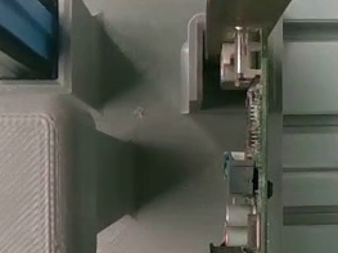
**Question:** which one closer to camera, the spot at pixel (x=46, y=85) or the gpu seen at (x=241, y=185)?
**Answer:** The gpu seen at (x=241, y=185)

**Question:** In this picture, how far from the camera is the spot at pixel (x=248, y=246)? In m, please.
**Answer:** 0.143 m

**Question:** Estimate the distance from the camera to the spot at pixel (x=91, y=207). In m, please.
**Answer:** 0.083 m

